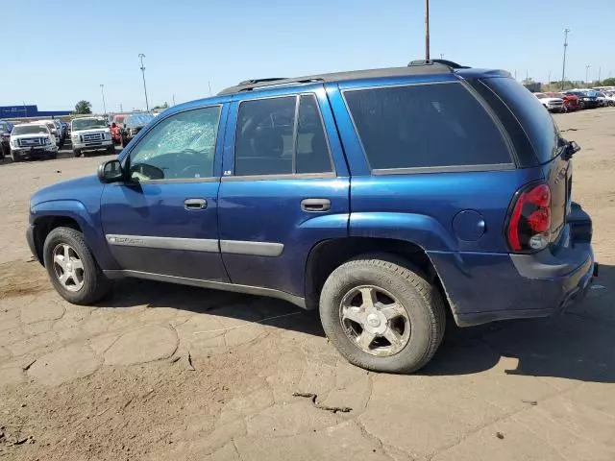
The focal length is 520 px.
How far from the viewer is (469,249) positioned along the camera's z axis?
2941mm

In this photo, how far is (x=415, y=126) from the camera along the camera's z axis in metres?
3.15

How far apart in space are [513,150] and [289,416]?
1.97 metres

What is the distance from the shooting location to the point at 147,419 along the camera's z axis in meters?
3.05

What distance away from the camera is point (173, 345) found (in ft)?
13.1

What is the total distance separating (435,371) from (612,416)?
3.27 ft

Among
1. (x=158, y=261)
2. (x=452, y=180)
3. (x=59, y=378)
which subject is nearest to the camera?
(x=452, y=180)

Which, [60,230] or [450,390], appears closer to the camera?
[450,390]

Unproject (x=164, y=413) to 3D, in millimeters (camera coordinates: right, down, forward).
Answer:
(-853, 1094, 3098)

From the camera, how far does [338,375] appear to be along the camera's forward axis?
3.41 metres

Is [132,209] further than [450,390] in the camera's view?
Yes

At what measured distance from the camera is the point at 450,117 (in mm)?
3062

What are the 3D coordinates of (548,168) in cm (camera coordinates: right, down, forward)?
(137, -35, 295)

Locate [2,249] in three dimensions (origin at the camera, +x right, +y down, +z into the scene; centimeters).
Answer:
(-430, 26, 731)

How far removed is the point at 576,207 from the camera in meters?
3.96

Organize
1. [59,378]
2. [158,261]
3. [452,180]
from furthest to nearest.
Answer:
[158,261]
[59,378]
[452,180]

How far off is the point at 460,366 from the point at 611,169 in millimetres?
9275

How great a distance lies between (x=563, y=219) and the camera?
10.6ft

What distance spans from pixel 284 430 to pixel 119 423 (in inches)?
38.9

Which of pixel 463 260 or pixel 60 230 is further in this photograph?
pixel 60 230

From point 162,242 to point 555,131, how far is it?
3018mm

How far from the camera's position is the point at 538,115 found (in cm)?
332

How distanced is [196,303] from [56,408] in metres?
1.74
